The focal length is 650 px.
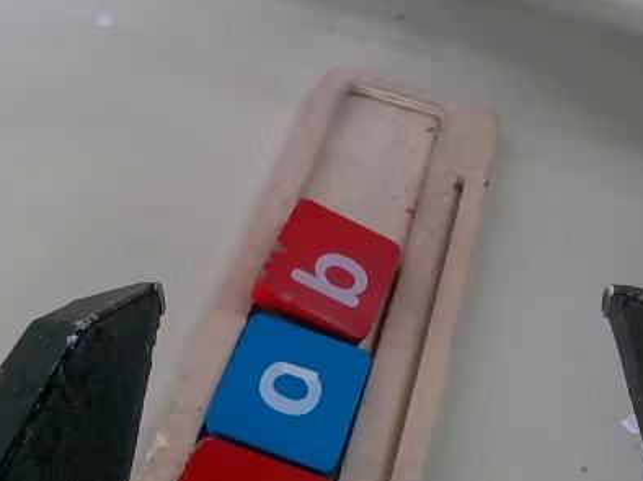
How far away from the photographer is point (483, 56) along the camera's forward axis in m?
0.229

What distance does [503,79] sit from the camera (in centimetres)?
22.3

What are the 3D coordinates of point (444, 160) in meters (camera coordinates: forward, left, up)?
(0.198, -0.038, 0.024)

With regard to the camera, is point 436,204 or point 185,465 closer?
point 185,465

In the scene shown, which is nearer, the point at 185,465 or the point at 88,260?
the point at 185,465

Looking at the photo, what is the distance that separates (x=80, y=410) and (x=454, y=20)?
0.208m

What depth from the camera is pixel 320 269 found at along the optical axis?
0.538 ft

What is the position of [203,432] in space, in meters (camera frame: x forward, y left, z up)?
(0.145, 0.027, -0.044)

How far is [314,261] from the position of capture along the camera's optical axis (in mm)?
165

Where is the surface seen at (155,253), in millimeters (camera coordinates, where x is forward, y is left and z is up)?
(176, 45, -4)

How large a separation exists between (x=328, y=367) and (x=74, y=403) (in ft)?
0.283

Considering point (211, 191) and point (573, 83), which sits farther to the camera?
point (573, 83)

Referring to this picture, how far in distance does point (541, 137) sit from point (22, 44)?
0.566 feet

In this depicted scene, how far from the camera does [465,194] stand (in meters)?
0.190

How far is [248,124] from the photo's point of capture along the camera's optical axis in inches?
8.05

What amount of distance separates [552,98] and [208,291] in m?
0.135

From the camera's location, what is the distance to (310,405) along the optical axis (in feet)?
0.477

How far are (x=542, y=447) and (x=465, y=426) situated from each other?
0.019 m

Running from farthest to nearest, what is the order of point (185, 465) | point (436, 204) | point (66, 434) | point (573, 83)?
point (573, 83) > point (436, 204) > point (185, 465) > point (66, 434)

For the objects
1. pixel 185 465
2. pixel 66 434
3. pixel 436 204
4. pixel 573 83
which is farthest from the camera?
pixel 573 83

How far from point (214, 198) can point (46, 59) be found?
0.078 m

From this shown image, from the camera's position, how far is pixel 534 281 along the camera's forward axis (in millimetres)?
180

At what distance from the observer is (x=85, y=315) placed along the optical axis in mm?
82
